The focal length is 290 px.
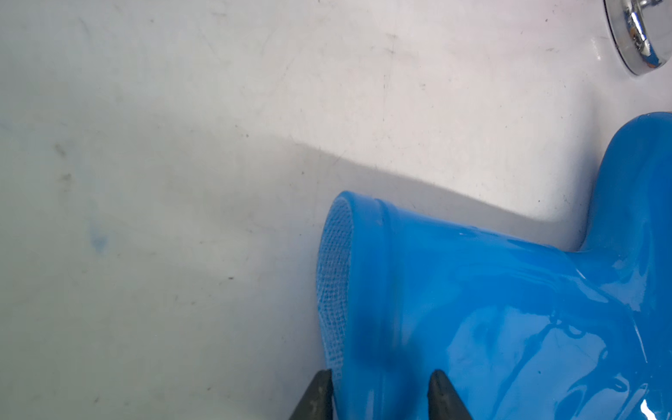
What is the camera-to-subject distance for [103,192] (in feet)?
0.296

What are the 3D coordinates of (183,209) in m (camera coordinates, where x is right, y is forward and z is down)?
(-0.048, 0.098, 0.000)

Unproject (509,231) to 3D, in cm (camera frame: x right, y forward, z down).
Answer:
(10.9, 17.1, 1.3)

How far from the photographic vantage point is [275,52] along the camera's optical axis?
11.4 cm

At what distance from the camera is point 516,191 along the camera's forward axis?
0.581 feet

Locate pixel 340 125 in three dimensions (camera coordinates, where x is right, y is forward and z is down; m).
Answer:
(0.003, 0.124, -0.033)

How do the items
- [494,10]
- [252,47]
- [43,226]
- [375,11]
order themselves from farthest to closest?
[494,10], [375,11], [252,47], [43,226]

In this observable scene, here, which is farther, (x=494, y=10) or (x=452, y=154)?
(x=494, y=10)

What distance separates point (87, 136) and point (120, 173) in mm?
12

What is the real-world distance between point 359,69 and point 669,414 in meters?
0.253

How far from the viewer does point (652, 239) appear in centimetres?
16.3

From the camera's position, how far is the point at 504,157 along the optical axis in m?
0.174

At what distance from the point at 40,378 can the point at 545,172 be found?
26.1 cm

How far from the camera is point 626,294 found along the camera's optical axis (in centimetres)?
15.9

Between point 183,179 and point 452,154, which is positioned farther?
point 452,154

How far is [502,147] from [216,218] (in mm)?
166

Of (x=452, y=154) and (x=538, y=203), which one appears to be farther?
(x=538, y=203)

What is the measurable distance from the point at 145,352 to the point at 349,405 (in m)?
0.062

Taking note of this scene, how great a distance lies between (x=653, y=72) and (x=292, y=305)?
509 mm

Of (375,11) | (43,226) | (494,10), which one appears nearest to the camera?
(43,226)

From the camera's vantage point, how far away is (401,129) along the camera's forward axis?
13.9 centimetres

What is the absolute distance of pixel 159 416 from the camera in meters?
0.092

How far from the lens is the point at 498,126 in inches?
6.83
